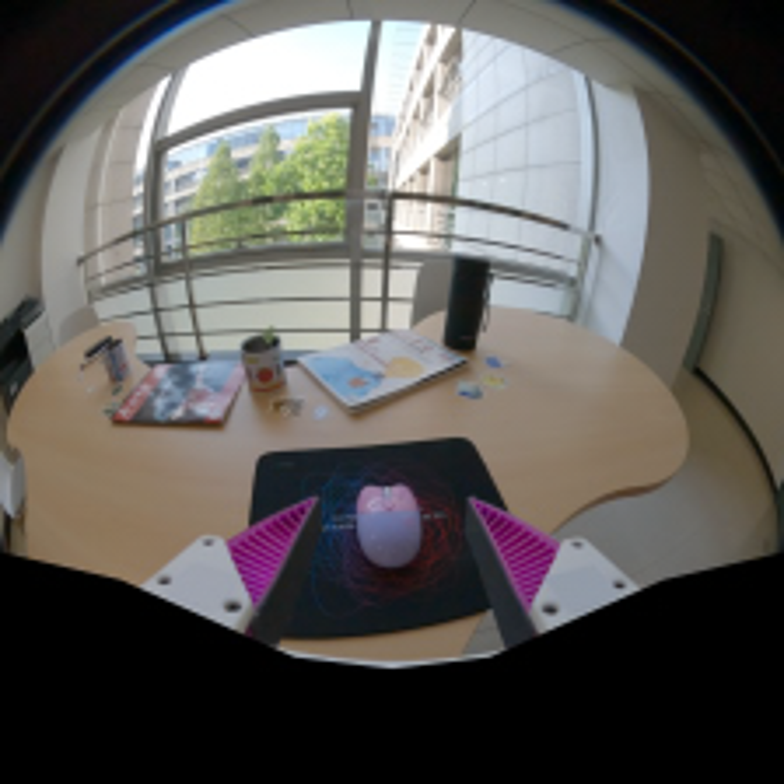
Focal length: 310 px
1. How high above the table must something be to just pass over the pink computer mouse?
4.5 centimetres.
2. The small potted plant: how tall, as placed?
8.9 centimetres.
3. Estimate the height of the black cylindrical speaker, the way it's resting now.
19.1 centimetres.
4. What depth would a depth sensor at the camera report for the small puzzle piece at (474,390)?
55.1 centimetres.
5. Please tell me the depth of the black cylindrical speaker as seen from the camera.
59.3 centimetres.
